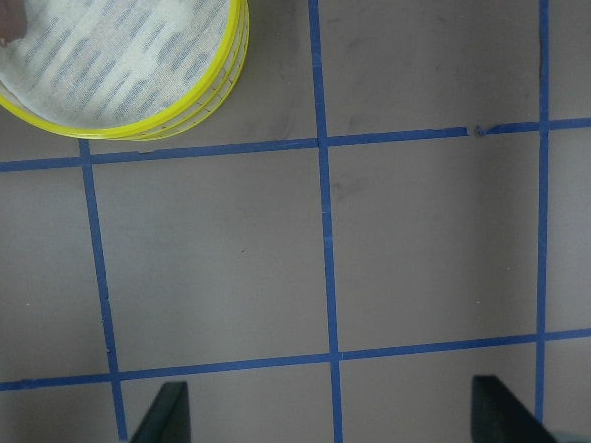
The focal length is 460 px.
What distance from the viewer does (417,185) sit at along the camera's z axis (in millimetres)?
496

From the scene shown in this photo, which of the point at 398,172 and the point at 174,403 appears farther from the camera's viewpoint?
the point at 398,172

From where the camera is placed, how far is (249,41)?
1.515 feet

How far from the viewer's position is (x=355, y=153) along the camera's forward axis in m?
0.486

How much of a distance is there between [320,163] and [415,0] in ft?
0.621

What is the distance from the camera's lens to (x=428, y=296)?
51.8 centimetres

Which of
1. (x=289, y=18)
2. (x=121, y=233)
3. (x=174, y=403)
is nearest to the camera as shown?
(x=174, y=403)

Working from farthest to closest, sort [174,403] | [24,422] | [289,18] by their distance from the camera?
[24,422]
[289,18]
[174,403]

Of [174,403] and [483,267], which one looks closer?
[174,403]

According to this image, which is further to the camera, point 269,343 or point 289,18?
point 269,343

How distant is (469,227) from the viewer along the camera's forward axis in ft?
1.662

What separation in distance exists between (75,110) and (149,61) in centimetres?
7.4

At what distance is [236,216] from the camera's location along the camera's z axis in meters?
0.492

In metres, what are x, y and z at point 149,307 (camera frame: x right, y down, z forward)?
(-0.159, 0.094, 0.505)

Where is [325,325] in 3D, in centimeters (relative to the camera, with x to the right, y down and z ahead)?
(3.4, 11.6, 51.8)

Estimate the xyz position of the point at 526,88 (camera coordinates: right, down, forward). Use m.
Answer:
(0.243, -0.140, 0.482)

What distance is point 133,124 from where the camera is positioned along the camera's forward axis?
1.156ft

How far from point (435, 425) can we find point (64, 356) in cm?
43.0

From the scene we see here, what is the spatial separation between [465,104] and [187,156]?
0.970ft

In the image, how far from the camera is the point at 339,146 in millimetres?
484

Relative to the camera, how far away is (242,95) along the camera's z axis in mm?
470

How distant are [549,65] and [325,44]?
23.6 cm

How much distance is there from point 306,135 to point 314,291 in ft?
0.557
